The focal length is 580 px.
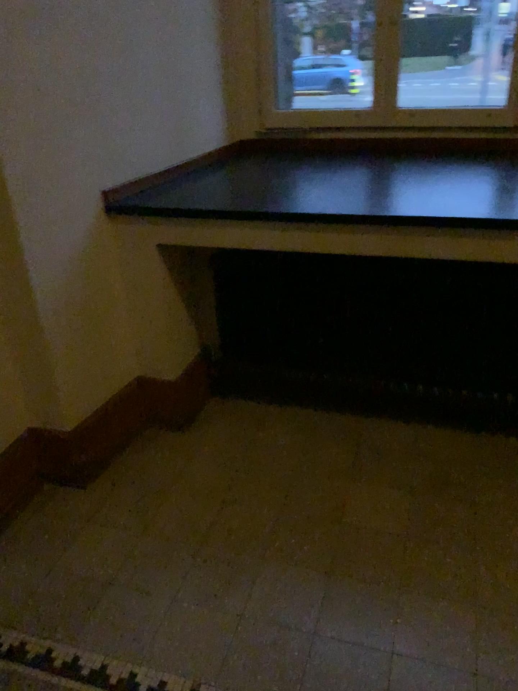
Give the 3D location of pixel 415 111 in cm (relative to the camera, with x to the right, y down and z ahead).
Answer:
(67, -97, 246)

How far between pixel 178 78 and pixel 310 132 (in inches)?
26.9

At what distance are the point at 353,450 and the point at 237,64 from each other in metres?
1.75

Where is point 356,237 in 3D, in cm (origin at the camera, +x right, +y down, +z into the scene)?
(30, -31, 176)

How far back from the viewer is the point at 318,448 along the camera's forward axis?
2180 millimetres

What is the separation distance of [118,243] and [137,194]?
187 millimetres

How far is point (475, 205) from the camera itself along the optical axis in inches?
72.8

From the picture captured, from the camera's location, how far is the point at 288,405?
96.0 inches

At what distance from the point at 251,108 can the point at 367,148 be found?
57 cm

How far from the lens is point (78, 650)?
1.49 metres

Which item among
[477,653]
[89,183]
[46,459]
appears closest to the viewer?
[477,653]

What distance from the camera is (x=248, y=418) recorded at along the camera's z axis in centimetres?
238

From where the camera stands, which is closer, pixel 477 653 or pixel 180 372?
pixel 477 653

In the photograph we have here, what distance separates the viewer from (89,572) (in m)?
1.71

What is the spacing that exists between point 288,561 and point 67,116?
1.50 metres

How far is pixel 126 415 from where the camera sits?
7.29 ft

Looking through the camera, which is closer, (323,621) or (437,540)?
(323,621)

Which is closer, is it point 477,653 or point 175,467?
point 477,653

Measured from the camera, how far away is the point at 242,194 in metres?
2.58

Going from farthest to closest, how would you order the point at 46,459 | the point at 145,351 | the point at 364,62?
the point at 364,62 > the point at 145,351 > the point at 46,459

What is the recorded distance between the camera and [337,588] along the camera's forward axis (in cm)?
162

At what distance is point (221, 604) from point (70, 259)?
1148 mm

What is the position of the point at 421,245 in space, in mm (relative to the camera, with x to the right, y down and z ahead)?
(485, -275, 1717)
